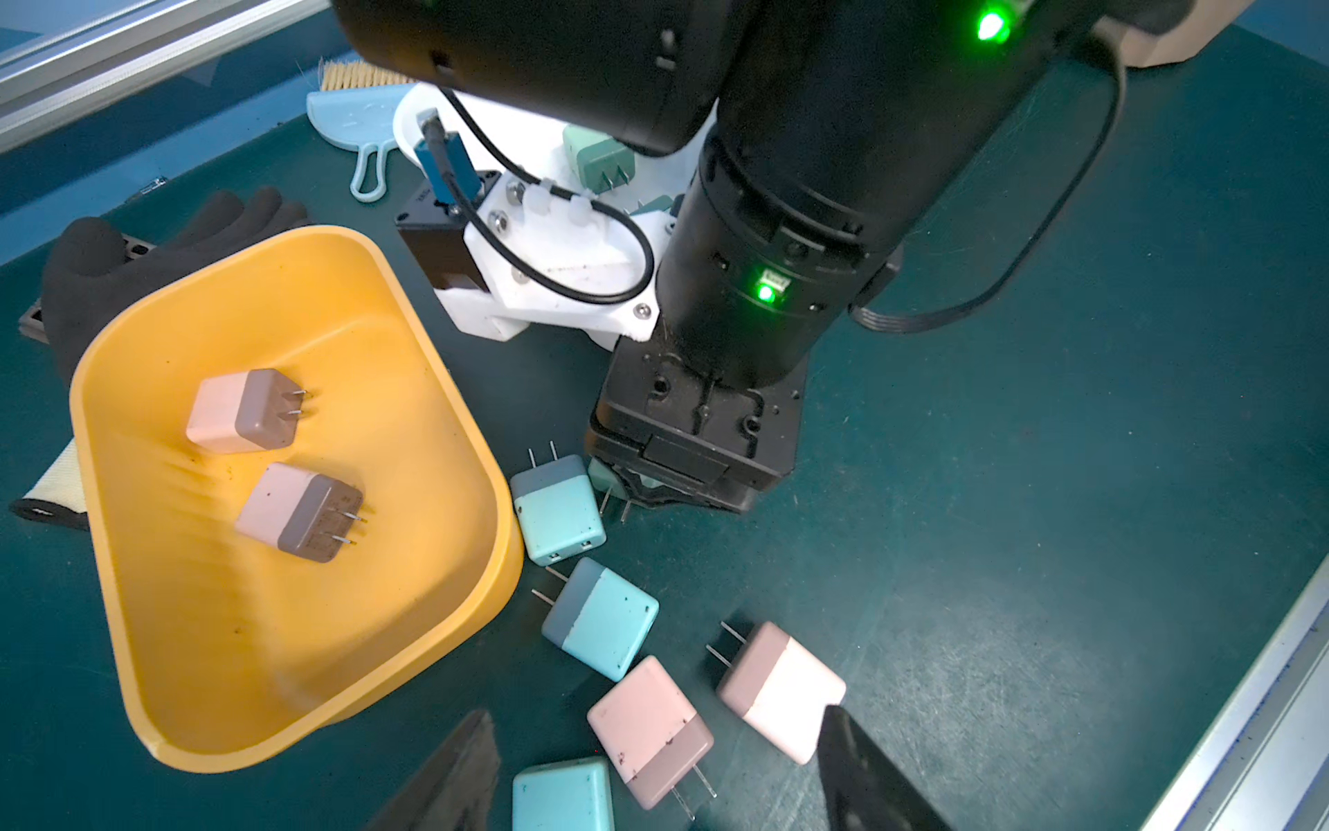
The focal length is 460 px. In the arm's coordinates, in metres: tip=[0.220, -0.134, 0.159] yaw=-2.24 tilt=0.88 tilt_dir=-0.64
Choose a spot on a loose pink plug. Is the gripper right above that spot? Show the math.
Loose pink plug: at (652, 725)
Going straight down, the gripper lands at: (666, 683)
Gap right in the image ≈ -0.006 m
Gap up in the image ≈ -0.015 m
Image right, in the arm's axes = (cos(yaw), sin(yaw)) = (cos(-2.24), sin(-2.24)) = (-0.620, -0.784)
Image up, in the arm's axes = (-sin(yaw), cos(yaw)) = (0.784, -0.620)
Move = gap right × image right + gap up × image up = -0.006 × (-0.620, -0.784) + (-0.015) × (0.784, -0.620) = (-0.008, 0.014) m
Goal = tip + move = (0.220, -0.134) + (-0.008, 0.014) = (0.212, -0.120) m
Length of the move = √((-0.008)² + 0.014²) = 0.016 m
Lined up (within 0.02 m)? 0.016 < 0.02, so yes
